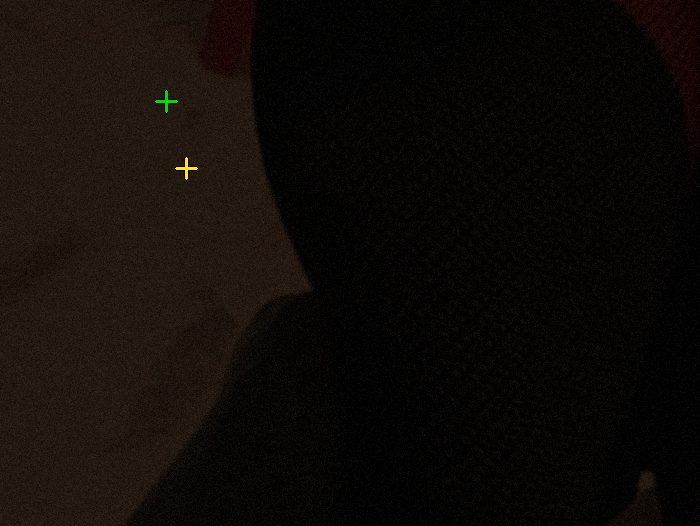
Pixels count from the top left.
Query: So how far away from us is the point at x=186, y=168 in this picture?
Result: ~43.3 inches
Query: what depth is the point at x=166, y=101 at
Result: ~45.5 inches
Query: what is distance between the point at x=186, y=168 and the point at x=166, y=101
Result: ~4.3 inches
